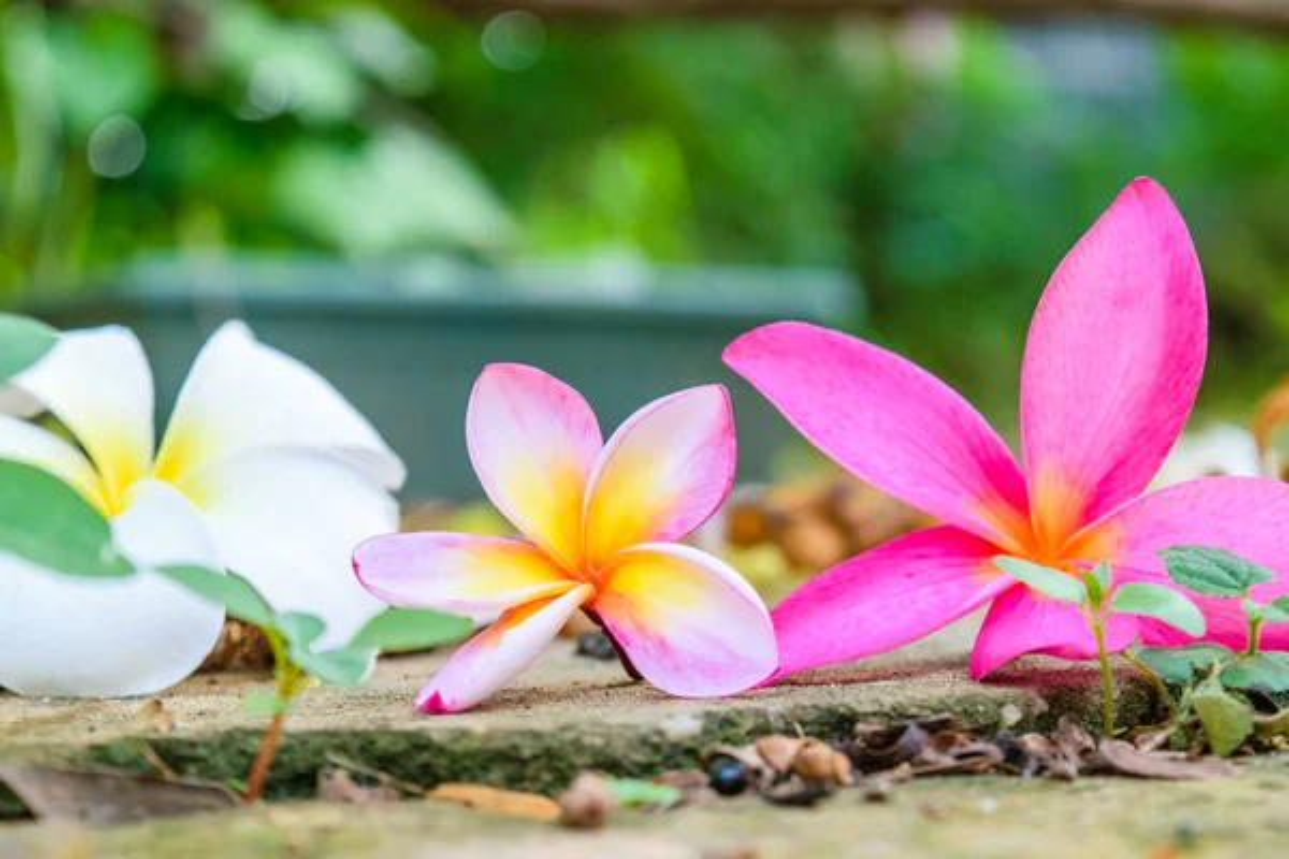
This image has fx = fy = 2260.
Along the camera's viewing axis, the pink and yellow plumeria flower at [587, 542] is 345 mm out.
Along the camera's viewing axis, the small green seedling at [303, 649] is 302 mm out.
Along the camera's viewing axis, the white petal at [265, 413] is 389 mm out.
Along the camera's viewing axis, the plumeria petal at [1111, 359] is 351 mm out.
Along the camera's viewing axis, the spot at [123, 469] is 378 mm out.
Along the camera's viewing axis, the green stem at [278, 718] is 303 mm out.
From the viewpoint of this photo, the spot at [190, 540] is 344 mm away.
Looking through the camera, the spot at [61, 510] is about 310 mm away.
